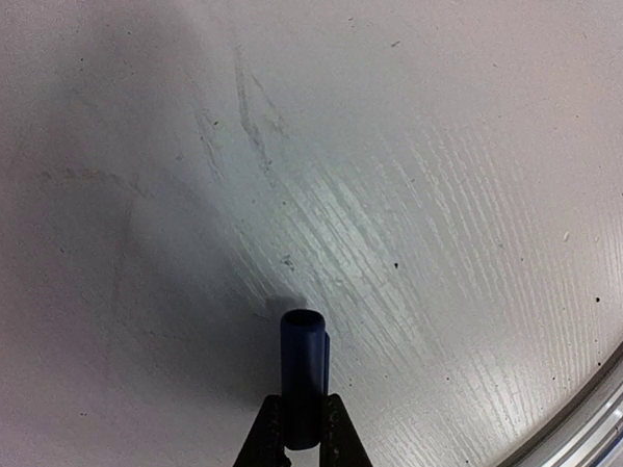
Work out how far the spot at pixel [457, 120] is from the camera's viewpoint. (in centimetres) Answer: 9.3
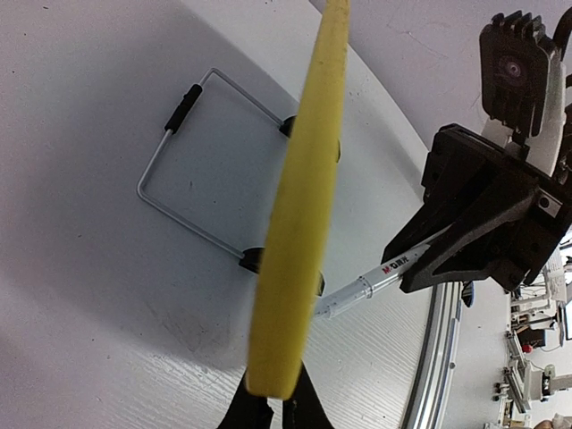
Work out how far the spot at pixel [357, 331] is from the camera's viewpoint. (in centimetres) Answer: 30.3
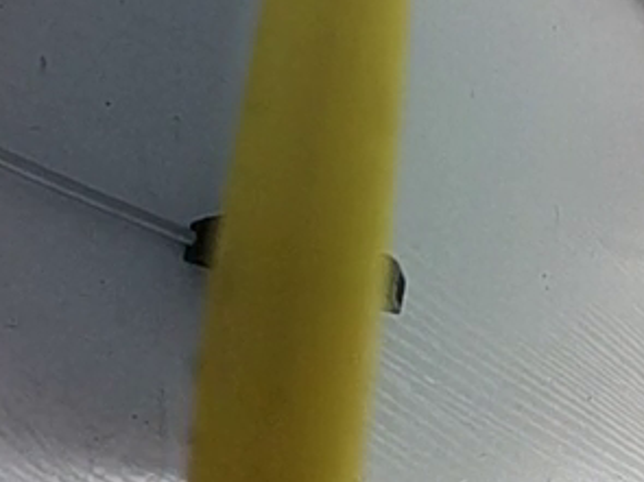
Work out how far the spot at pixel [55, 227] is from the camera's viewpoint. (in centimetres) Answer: 21.0
